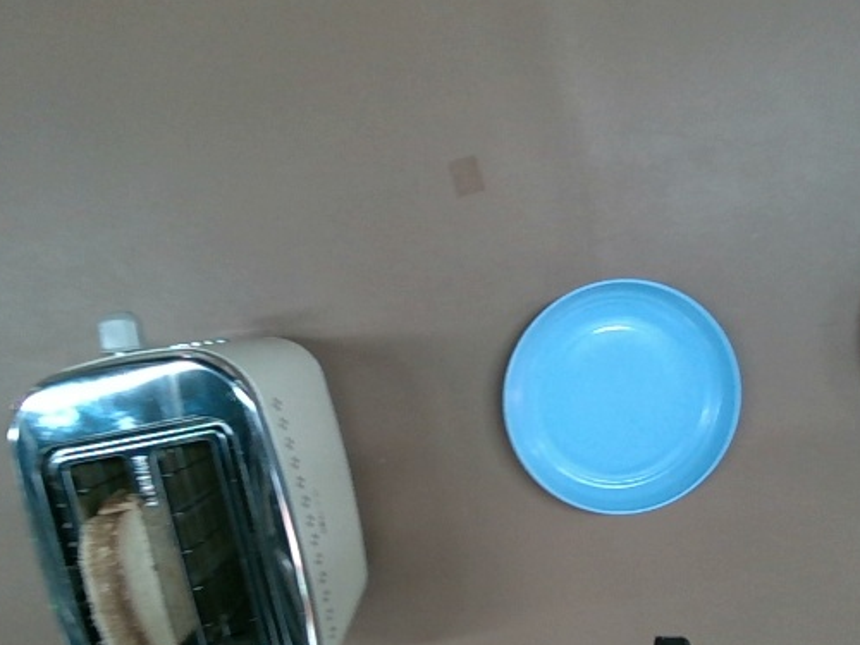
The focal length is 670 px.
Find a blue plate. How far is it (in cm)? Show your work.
Pixel: (621, 379)
Opposite edges: (504, 396), (740, 396)
Apparent size = 740 - 504 = 236 px
Real size ≈ 19.9 cm
Distance = focal length × real size / apparent size = 670 × 19.9 / 236 = 56.5 cm
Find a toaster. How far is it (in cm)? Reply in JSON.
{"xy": [219, 430], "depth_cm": 38.9}
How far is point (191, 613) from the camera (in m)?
0.411
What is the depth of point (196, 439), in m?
0.390
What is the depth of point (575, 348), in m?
0.562
